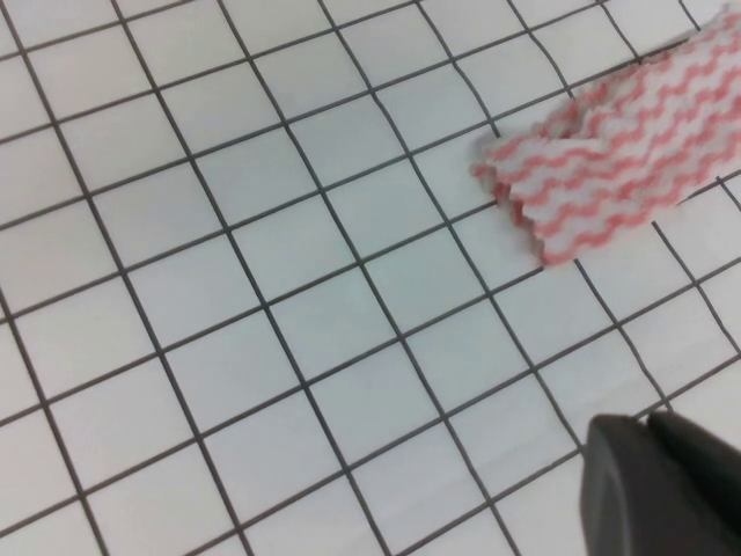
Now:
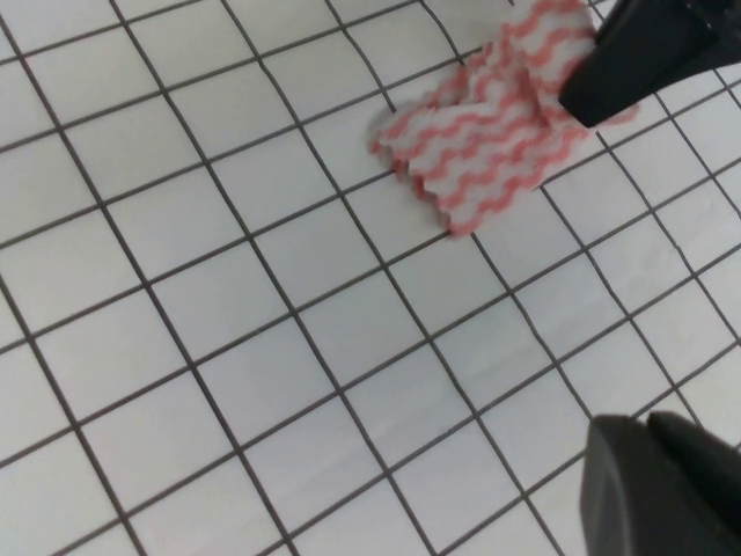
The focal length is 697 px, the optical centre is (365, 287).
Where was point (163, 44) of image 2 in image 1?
[284, 78]
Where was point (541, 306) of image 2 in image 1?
[649, 340]
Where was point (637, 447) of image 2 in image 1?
on the gripper
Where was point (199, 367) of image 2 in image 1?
[311, 387]
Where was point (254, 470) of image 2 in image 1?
[360, 491]
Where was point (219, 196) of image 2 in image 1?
[332, 223]
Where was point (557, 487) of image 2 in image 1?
hidden
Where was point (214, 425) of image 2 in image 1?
[324, 444]
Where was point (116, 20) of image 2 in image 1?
[241, 55]
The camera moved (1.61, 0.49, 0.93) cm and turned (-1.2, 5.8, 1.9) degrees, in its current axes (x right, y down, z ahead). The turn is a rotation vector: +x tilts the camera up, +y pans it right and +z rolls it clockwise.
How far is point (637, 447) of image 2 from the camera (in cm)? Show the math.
Match in image 1: it moves with the camera, so can't triangulate
Estimated depth: about 9.7 cm
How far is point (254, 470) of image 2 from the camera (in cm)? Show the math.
Match in image 1: (360, 491)
Lens distortion: small
Corrected for the turn = (360, 491) rotated by (1.2, -5.8, -1.9) degrees = (296, 478)
Disparity in x = 296 - 254 = 42 px
Pixels from centre = 296 - 365 = -69 px
Depth = (focal length * move right - pixels from centre * move ahead) / disparity = (697 * 1.61 - (-69) * 0.93) / 42 = (1122.17 - (-64.17)) / 42 = 1186.34 / 42 = 28.2 cm
